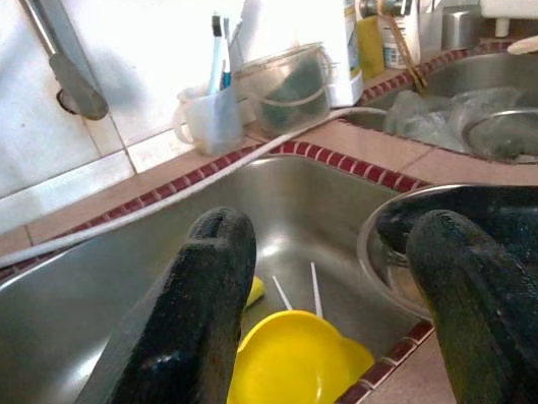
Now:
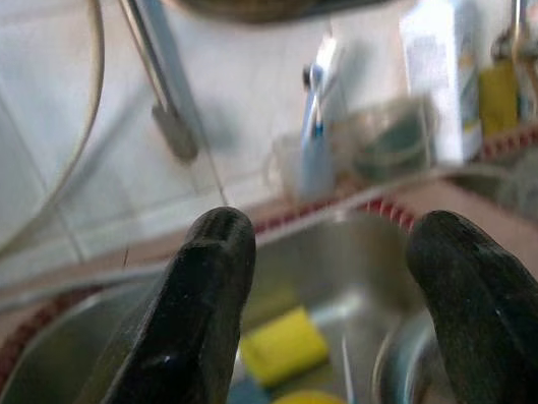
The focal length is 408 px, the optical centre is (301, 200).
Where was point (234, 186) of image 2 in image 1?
[140, 145]
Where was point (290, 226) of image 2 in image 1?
[209, 177]
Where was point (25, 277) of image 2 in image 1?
out of view
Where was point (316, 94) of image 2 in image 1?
[223, 42]
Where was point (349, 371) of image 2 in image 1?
[286, 301]
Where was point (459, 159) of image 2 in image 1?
[350, 101]
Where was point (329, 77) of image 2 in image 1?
[233, 26]
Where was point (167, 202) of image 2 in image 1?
[66, 169]
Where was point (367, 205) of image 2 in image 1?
[281, 149]
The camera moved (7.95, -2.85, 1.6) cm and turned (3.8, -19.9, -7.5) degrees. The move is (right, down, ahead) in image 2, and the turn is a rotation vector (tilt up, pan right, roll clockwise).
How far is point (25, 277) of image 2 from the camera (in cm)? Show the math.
Match in image 1: out of view, so can't triangulate
Estimated depth ≈ 48.6 cm
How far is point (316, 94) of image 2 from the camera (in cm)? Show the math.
Match in image 1: (223, 42)
Lens distortion: small
With the camera's turn undone = (223, 42) rotated by (-3.8, 19.9, 7.5) degrees = (385, 73)
Shift in x = 385 - 316 = 69 px
Pixels from centre = 385 - 301 = 84 px
Depth = (focal length · move right - pixels from centre · move ahead) / shift = (408 · 7.95 - 84 · 1.6) / 69 = (3243.6 - 134.4) / 69 = 3109.2 / 69 = 45.1 cm
